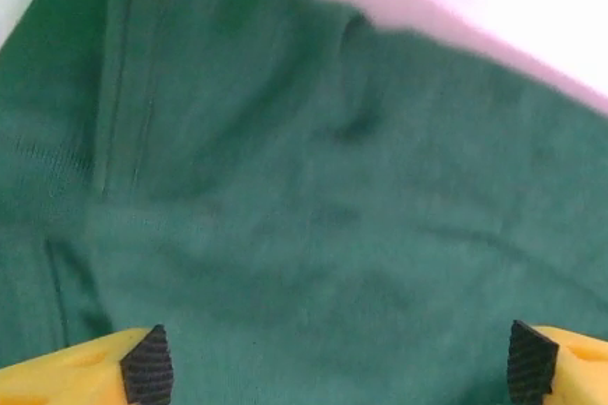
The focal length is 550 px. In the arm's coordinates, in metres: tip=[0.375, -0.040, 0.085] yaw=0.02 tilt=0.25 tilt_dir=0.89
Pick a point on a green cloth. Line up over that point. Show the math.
Green cloth: pixel (371, 208)
Where the gripper would land: (302, 228)
Offset right in the picture ≈ 0.020 m
Offset up in the picture ≈ 0.004 m
Picture right, in the arm's axes = (cos(yaw), sin(yaw)) = (cos(0.02), sin(0.02)) = (1.000, 0.020)
Picture up, in the arm's axes = (-sin(yaw), cos(yaw)) = (-0.020, 1.000)
Move = offset right × picture right + offset up × picture up = 0.020 × (1.000, 0.020) + 0.004 × (-0.020, 1.000) = (0.020, 0.004) m
Goal = tip + move = (0.375, -0.040) + (0.020, 0.004) = (0.395, -0.036) m
Length of the move = √(0.020² + 0.004²) = 0.02040 m
Lined up before moving (within 0.02 m)? 0.02040 ≥ 0.02, so no
